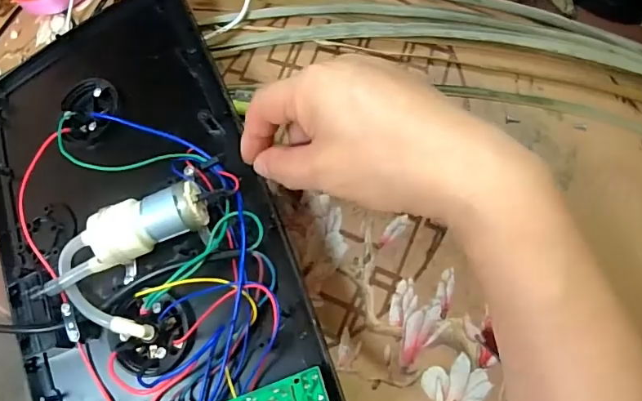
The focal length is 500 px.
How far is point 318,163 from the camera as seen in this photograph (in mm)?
237

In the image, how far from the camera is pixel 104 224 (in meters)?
0.271

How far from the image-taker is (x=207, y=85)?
1.065ft

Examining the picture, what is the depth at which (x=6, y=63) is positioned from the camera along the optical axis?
1.304 feet

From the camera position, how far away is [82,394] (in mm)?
281

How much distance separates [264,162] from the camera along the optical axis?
0.275 m
